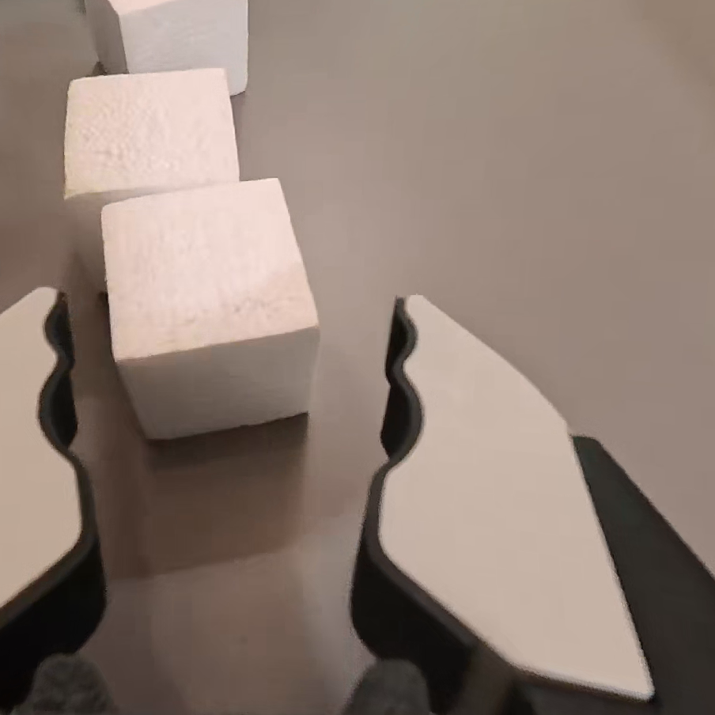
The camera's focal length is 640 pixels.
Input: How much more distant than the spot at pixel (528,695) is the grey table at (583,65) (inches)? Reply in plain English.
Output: The depth offset of the grey table at (583,65) relative to the spot at pixel (528,695) is 8.8 in.
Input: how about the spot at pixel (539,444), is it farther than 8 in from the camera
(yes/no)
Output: no
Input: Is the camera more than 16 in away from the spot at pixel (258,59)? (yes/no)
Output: no
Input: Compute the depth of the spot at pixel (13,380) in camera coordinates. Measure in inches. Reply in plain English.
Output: The estimated depth of the spot at pixel (13,380) from the camera is 3.5 in.
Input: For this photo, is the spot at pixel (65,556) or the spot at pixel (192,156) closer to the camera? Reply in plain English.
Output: In the comparison between the spot at pixel (65,556) and the spot at pixel (192,156), the closer to the camera is the spot at pixel (65,556).
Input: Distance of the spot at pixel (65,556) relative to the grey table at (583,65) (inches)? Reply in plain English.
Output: The distance from the grey table at (583,65) to the spot at pixel (65,556) is 11.6 in.
